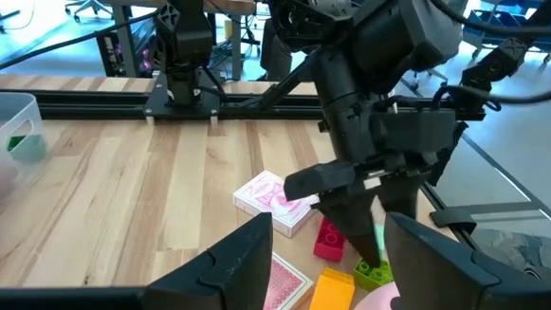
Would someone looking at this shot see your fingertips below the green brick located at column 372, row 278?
no

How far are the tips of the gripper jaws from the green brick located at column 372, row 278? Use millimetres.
roughly 232 mm

